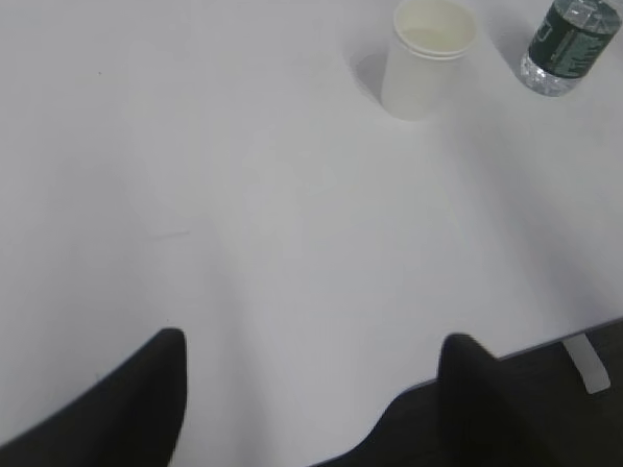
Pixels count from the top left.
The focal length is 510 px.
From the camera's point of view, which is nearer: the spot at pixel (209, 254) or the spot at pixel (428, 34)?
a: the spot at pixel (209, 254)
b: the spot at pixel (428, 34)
a
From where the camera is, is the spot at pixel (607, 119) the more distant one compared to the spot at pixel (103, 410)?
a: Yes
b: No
a
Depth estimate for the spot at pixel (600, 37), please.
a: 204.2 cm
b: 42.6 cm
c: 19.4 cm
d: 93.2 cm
b
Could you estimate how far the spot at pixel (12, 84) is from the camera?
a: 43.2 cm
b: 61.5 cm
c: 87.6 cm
a
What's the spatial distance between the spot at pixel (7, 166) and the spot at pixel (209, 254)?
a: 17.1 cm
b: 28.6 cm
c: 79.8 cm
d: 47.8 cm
a
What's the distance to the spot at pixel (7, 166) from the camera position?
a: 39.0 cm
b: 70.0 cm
a
